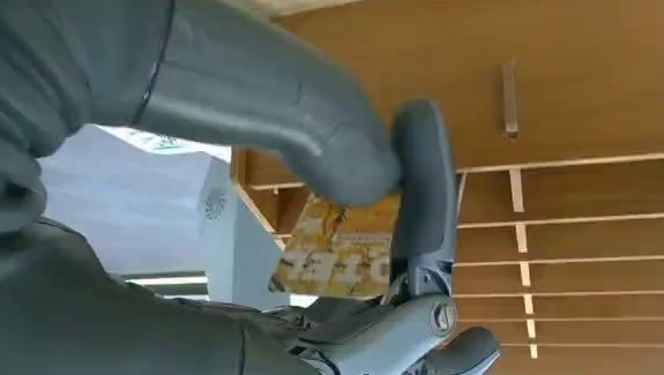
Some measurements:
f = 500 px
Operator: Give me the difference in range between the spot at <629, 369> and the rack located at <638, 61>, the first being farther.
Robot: Approx. 8.5 cm
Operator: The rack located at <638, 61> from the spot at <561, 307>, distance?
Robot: Approx. 11.5 cm
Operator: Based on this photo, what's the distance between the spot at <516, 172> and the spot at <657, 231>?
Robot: Approx. 6.3 cm
